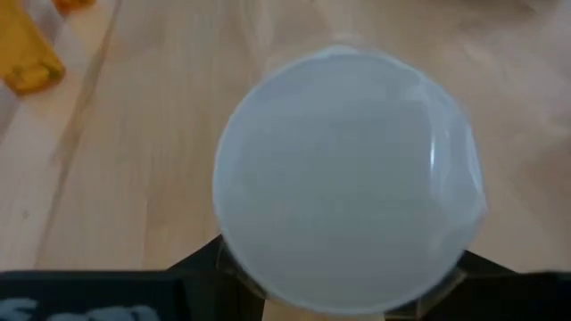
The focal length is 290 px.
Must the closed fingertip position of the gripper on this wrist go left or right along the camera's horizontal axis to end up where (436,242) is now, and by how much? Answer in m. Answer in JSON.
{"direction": "right", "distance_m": 0.019}

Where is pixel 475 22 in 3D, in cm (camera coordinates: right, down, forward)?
(16.6, -12.2, 25.0)

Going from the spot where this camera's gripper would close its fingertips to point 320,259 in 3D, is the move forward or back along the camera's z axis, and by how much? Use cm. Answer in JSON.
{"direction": "back", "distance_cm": 5.1}

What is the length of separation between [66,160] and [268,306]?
0.144 meters

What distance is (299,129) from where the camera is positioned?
0.064 metres

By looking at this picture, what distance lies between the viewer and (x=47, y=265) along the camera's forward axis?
0.130 meters

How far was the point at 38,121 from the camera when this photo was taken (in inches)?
7.37

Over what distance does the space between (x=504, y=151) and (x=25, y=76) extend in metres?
0.313

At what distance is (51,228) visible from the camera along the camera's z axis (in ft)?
0.464

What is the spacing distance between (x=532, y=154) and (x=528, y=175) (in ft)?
0.055

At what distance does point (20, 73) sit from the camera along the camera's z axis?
0.198 meters

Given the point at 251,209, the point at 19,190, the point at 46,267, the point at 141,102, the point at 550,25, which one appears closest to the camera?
the point at 251,209

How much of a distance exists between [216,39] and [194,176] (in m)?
0.140

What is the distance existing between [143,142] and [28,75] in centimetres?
10.8

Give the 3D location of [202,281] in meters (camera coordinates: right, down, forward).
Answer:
(-0.013, 0.018, 0.043)

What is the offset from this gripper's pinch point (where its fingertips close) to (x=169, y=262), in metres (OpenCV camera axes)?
(-0.063, 0.027, 0.021)

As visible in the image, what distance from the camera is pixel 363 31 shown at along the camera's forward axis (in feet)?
0.801

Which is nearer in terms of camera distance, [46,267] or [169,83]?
[46,267]

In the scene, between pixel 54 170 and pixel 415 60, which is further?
pixel 415 60

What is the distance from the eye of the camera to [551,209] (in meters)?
0.141

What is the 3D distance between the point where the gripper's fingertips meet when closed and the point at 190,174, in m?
0.081

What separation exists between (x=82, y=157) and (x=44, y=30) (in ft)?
0.578

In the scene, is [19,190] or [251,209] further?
[19,190]

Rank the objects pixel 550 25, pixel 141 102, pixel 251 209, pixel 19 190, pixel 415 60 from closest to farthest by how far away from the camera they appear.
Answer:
pixel 251 209
pixel 19 190
pixel 141 102
pixel 415 60
pixel 550 25

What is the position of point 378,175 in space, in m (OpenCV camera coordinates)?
(0.019, 0.003, 0.060)

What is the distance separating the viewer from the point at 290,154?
0.063 m

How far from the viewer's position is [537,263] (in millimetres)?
126
